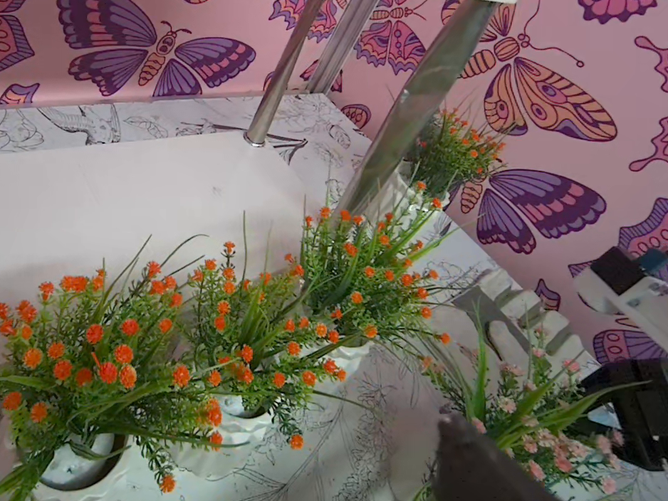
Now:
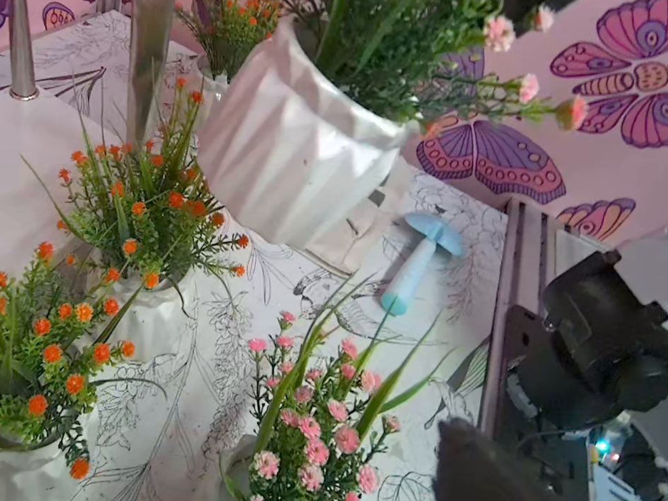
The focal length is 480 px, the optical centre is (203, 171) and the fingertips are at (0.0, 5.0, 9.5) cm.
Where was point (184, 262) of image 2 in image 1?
[387, 331]
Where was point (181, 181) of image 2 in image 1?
[396, 265]
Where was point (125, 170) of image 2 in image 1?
[356, 237]
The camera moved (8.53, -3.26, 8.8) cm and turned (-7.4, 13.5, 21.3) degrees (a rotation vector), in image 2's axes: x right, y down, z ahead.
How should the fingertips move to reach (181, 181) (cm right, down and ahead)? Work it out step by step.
Same point in image 1: (396, 265)
Lens distortion: small
Without the rotation = (396, 265) rotated by (7.4, -13.5, -21.3) degrees = (283, 148)
Shift in x = 283 - 181 = 102 px
Pixels from centre = 283 - 203 = 80 px
Depth = (focal length * move right - pixels from centre * move ahead) / shift = (480 * 8.53 - 80 * 8.8) / 102 = (4094.4 - 704) / 102 = 3390.4 / 102 = 33.2 cm
Right of the camera = (x - centre x) * depth / focal length = (181 - 203) * 33.2 / 480 = -1.5 cm
Down from the camera = (y - centre y) * depth / focal length = (181 - 171) * 33.2 / 480 = 0.7 cm
Offset = (right, down, depth) - fingertips = (-1.5, 0.7, 33.2) - (0.0, 5.0, 9.5) = (-1.5, -4.3, 23.7) cm
Between the fingers? no
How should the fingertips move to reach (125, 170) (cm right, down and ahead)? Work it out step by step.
Same point in image 1: (356, 237)
Lens distortion: small
Without the rotation = (356, 237) rotated by (7.4, -13.5, -21.3) degrees = (242, 137)
Shift in x = 242 - 125 = 117 px
Pixels from centre = 242 - 203 = 39 px
Depth = (focal length * move right - pixels from centre * move ahead) / shift = (480 * 8.53 - 39 * 8.8) / 117 = (4094.4 - 343.2) / 117 = 3751.2 / 117 = 32.1 cm
Right of the camera = (x - centre x) * depth / focal length = (125 - 203) * 32.1 / 480 = -5.2 cm
Down from the camera = (y - centre y) * depth / focal length = (170 - 171) * 32.1 / 480 = -0.1 cm
Offset = (right, down, depth) - fingertips = (-5.2, -0.1, 32.1) - (0.0, 5.0, 9.5) = (-5.2, -5.1, 22.6) cm
Between the fingers? no
